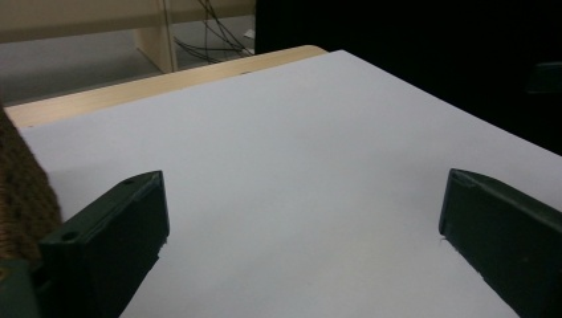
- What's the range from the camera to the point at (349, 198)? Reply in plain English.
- 13.5 inches or so.
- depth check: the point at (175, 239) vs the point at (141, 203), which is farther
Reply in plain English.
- the point at (175, 239)
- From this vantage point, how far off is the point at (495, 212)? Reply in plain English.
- 2.8 inches.
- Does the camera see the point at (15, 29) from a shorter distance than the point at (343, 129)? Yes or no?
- No.
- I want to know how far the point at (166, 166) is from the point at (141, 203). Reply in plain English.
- Close to 11.5 inches.
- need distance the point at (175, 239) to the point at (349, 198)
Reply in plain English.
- 7.8 inches or so.
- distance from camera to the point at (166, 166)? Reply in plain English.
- Maybe 13.7 inches.
